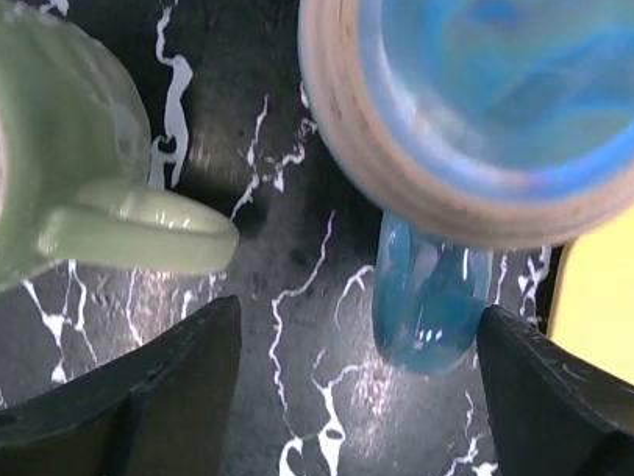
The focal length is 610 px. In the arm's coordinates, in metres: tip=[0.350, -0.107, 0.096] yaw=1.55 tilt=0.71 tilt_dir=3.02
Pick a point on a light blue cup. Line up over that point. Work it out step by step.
Light blue cup: pixel (514, 22)
Where the gripper would land: (344, 255)
Error right in the image: about 0.026 m
Error up in the image: about 0.066 m
Image right, in the arm's axes = (cos(yaw), sin(yaw)) = (cos(1.55), sin(1.55)) = (0.021, 1.000)
Image up, in the arm's axes = (-sin(yaw), cos(yaw)) = (-1.000, 0.021)
Move = error right * image right + error up * image up = 0.026 * (0.021, 1.000) + 0.066 * (-1.000, 0.021) = (-0.065, 0.027) m
Target = tip + move = (0.350, -0.107) + (-0.065, 0.027) = (0.285, -0.080) m
Distance to move = sqrt((-0.065)^2 + 0.027^2) = 0.070 m
Lined up to begin with (within 0.02 m)? 0.070 >= 0.02, so no
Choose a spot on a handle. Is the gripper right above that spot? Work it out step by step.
Handle: pixel (119, 225)
Where the gripper would land: (344, 255)
Error right in the image: about -0.062 m
Error up in the image: about 0.021 m
Image right, in the arm's axes = (cos(yaw), sin(yaw)) = (cos(1.55), sin(1.55)) = (0.021, 1.000)
Image up, in the arm's axes = (-sin(yaw), cos(yaw)) = (-1.000, 0.021)
Move = error right * image right + error up * image up = -0.062 * (0.021, 1.000) + 0.021 * (-1.000, 0.021) = (-0.022, -0.062) m
Target = tip + move = (0.350, -0.107) + (-0.022, -0.062) = (0.328, -0.169) m
Distance to move = sqrt((-0.022)^2 + (-0.062)^2) = 0.066 m
Lined up (within 0.02 m)? 0.066 >= 0.02, so no
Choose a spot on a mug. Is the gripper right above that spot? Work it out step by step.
Mug: pixel (8, 124)
Where the gripper would land: (344, 255)
Error right in the image: about -0.078 m
Error up in the image: about 0.046 m
Image right, in the arm's axes = (cos(yaw), sin(yaw)) = (cos(1.55), sin(1.55)) = (0.021, 1.000)
Image up, in the arm's axes = (-sin(yaw), cos(yaw)) = (-1.000, 0.021)
Move = error right * image right + error up * image up = -0.078 * (0.021, 1.000) + 0.046 * (-1.000, 0.021) = (-0.048, -0.077) m
Target = tip + move = (0.350, -0.107) + (-0.048, -0.077) = (0.302, -0.184) m
Distance to move = sqrt((-0.048)^2 + (-0.077)^2) = 0.091 m
Lined up (within 0.02 m)? 0.091 >= 0.02, so no
